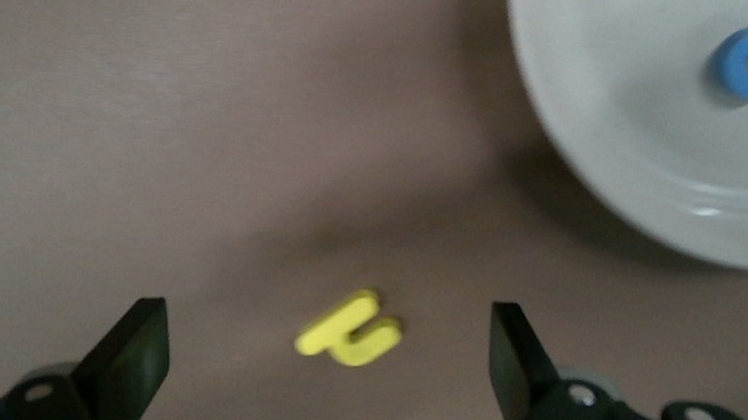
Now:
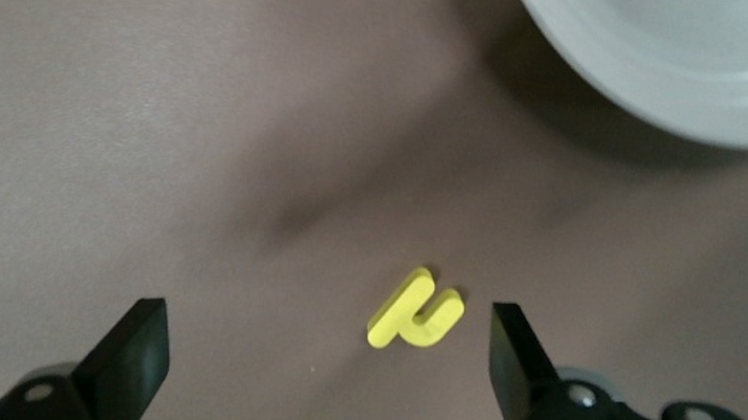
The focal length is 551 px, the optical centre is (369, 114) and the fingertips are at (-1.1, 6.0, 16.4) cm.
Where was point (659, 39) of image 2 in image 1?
[645, 136]
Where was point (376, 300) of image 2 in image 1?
[315, 309]
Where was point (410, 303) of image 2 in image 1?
[347, 321]
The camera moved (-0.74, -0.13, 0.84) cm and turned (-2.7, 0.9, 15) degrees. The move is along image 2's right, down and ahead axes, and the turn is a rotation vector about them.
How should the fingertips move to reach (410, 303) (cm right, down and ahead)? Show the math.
Same point in image 1: (347, 321)
Lens distortion: small
Corrected for the turn = (347, 321) rotated by (2.7, -0.9, -15) degrees = (389, 292)
Disparity in x = 389 - 410 = -21 px
Pixels from centre = 389 - 369 = 20 px
Depth = (focal length * move right - pixels from centre * move ahead) / disparity = (551 * (-0.74) - 20 * 0.84) / (-21) = (-407.74 - 16.8) / (-21) = -424.54 / (-21) = 20.2 cm
Right of the camera = (x - centre x) * depth / focal length = (410 - 369) * 20.2 / 551 = 1.5 cm
Down from the camera = (y - centre y) * depth / focal length = (303 - 114) * 20.2 / 551 = 6.9 cm
Offset = (right, down, depth) - fingertips = (1.5, 6.9, 20.2) - (-1.1, 6.0, 16.4) = (2.6, 0.9, 3.8) cm
Between the fingers? no
